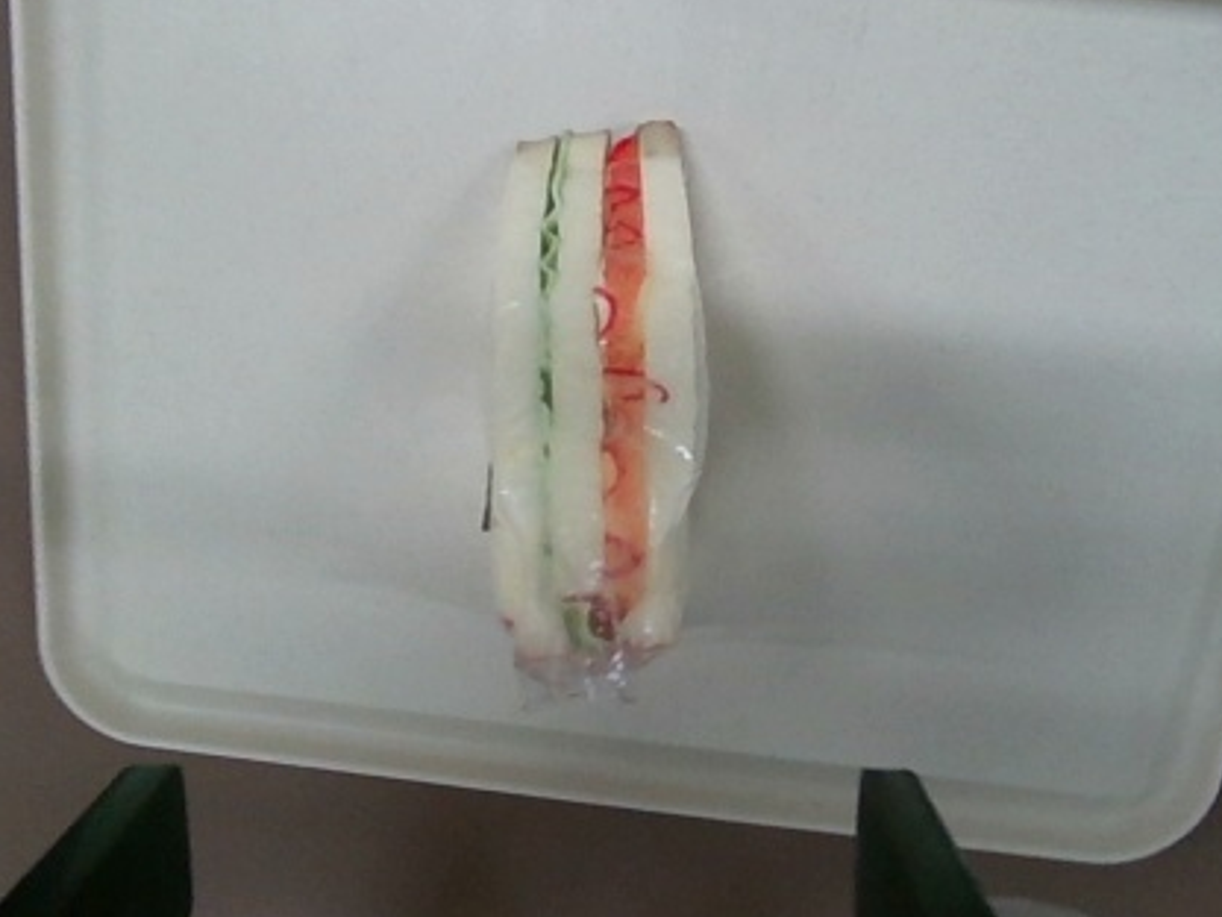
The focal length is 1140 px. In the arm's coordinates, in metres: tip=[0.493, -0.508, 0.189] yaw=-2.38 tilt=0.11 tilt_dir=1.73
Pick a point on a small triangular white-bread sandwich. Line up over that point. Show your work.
Small triangular white-bread sandwich: pixel (594, 404)
Where the gripper would land: (595, 503)
Offset right in the picture ≈ -0.001 m
Offset up in the picture ≈ 0.024 m
Picture right, in the arm's axes = (cos(yaw), sin(yaw)) = (cos(-2.38), sin(-2.38)) = (-0.724, -0.690)
Picture up, in the arm's axes = (-sin(yaw), cos(yaw)) = (0.690, -0.724)
Move = offset right × picture right + offset up × picture up = -0.001 × (-0.724, -0.690) + 0.024 × (0.690, -0.724) = (0.017, -0.017) m
New position = tip + move = (0.493, -0.508) + (0.017, -0.017) = (0.510, -0.525) m
Distance to move = √(0.017² + (-0.017)²) = 0.024 m
Lined up before moving (within 0.02 m)? 0.024 ≥ 0.02, so no
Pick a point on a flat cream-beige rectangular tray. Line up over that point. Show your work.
Flat cream-beige rectangular tray: pixel (1023, 342)
Where the gripper would land: (595, 503)
Offset right in the picture ≈ 0.117 m
Offset up in the picture ≈ 0.029 m
Picture right, in the arm's axes = (cos(yaw), sin(yaw)) = (cos(-2.38), sin(-2.38)) = (-0.724, -0.690)
Picture up, in the arm's axes = (-sin(yaw), cos(yaw)) = (0.690, -0.724)
Move = offset right × picture right + offset up × picture up = 0.117 × (-0.724, -0.690) + 0.029 × (0.690, -0.724) = (-0.065, -0.102) m
New position = tip + move = (0.493, -0.508) + (-0.065, -0.102) = (0.428, -0.610) m
Distance to move = √((-0.065)² + (-0.102)²) = 0.121 m
Lined up before moving (within 0.02 m)? 0.121 ≥ 0.02, so no
